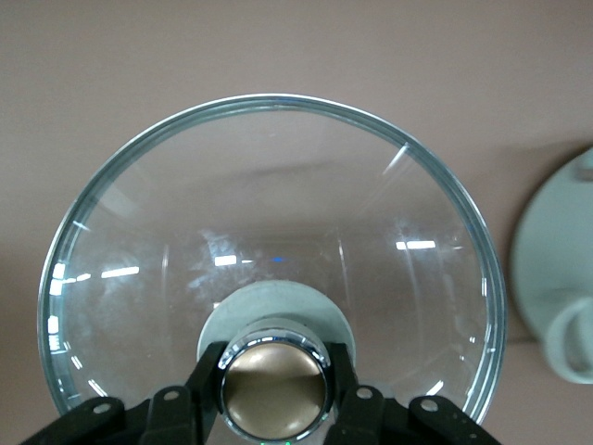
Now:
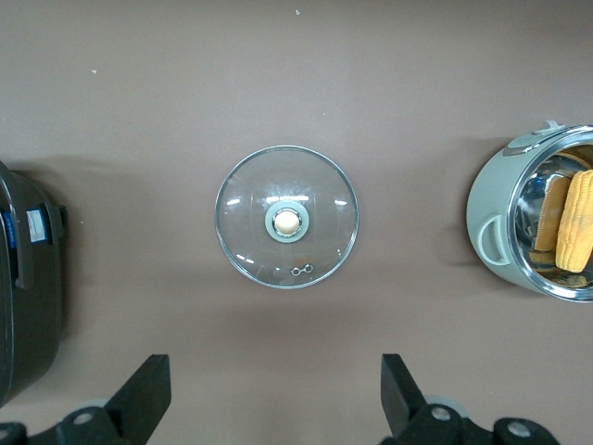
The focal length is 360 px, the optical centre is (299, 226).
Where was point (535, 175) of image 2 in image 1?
out of view
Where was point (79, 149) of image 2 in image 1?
out of view
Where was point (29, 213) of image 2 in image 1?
out of view
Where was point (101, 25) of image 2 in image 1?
out of view
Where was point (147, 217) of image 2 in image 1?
[22, 316]
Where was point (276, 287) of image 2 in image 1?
hidden
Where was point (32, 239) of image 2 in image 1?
out of view
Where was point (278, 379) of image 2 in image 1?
out of view
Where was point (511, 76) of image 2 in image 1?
[569, 43]
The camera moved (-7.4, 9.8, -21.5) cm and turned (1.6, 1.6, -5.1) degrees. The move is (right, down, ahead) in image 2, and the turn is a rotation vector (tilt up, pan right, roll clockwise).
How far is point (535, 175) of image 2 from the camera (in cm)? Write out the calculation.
Same point in image 1: out of view, so can't triangulate
Estimated depth ~ 54.8 cm
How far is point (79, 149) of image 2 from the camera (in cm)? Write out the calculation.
Same point in image 1: out of view, so can't triangulate
Estimated depth ~ 58.4 cm
